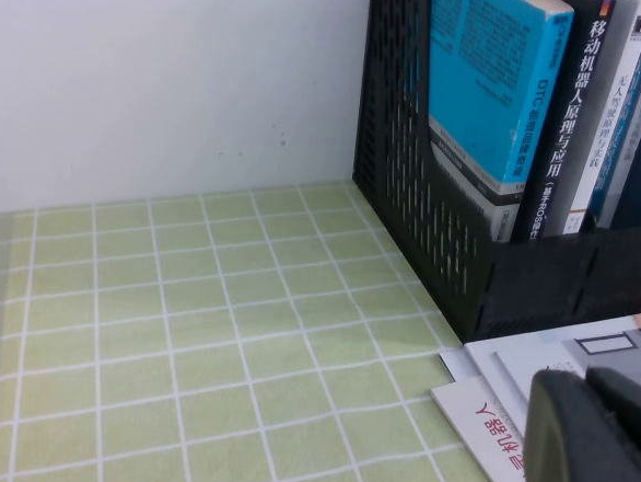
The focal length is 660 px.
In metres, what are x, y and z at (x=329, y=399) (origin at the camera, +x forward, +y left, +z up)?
(0.427, -0.006, -0.102)

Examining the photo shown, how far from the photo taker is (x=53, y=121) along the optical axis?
555 millimetres

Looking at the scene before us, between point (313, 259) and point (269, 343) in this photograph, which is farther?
point (313, 259)

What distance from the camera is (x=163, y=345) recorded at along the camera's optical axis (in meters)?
0.459

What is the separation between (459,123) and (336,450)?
231 millimetres

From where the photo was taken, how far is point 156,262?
21.14 inches

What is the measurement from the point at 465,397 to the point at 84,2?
1.313 ft

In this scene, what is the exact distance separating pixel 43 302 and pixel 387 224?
0.288 meters

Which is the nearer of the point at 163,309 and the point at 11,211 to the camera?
the point at 163,309

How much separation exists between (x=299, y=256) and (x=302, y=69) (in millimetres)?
168

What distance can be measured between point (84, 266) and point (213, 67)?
19.6cm

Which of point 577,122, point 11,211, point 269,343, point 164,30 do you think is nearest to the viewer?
point 577,122

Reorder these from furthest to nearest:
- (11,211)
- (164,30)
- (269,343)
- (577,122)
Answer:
(11,211) → (164,30) → (269,343) → (577,122)

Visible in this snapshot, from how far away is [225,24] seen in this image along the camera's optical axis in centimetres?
54.9

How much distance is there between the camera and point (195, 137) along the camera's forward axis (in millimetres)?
597

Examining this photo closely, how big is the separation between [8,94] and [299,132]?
24.3cm

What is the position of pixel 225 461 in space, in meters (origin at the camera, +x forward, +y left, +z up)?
(0.384, 0.054, -0.127)

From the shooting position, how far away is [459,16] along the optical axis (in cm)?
44.0

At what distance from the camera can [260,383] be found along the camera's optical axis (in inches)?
17.10

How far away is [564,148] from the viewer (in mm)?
404

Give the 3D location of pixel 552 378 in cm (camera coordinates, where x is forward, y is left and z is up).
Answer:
(10.8, -3.8, -2.2)

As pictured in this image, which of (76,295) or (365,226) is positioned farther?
(365,226)

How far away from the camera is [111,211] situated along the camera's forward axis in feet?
1.944
